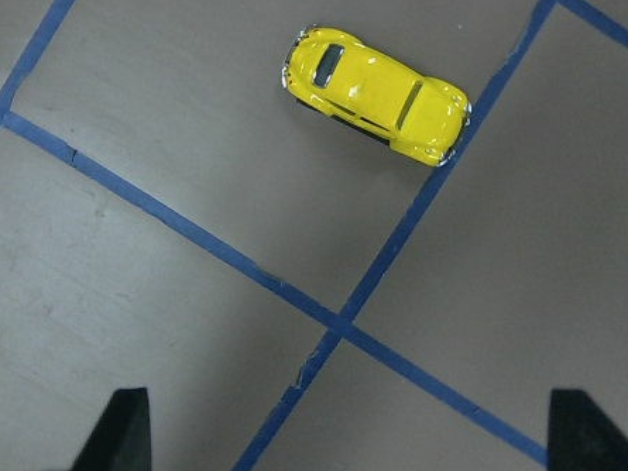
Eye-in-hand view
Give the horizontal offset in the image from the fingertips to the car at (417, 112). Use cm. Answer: Close to 6 cm to the right.
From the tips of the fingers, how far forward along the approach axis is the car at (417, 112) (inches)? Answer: I'd say 9 in.
